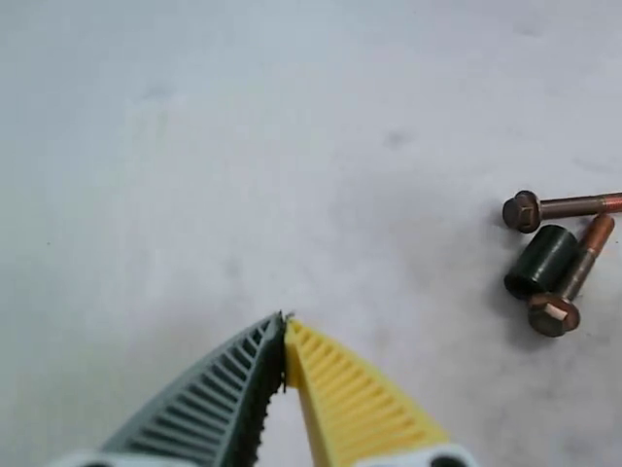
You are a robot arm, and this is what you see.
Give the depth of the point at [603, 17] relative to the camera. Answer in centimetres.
Close to 28.0 cm.
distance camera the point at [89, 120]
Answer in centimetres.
Close to 25.8 cm.
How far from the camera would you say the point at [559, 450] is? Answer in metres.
The camera is 0.156 m from the point at [559, 450].
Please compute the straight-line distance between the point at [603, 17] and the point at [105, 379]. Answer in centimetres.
Approximately 35.0 cm.
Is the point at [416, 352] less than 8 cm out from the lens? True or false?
False.
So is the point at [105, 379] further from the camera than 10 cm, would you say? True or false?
True.
